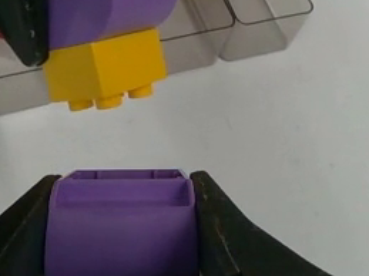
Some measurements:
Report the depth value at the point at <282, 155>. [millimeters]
505 millimeters.

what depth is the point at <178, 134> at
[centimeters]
49.3 centimeters.

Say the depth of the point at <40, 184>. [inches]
5.3 inches.

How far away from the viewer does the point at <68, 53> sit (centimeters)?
19.3 centimeters.

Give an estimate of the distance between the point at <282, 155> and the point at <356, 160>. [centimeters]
7.0 centimeters.

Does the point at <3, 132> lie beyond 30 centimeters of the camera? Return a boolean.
True

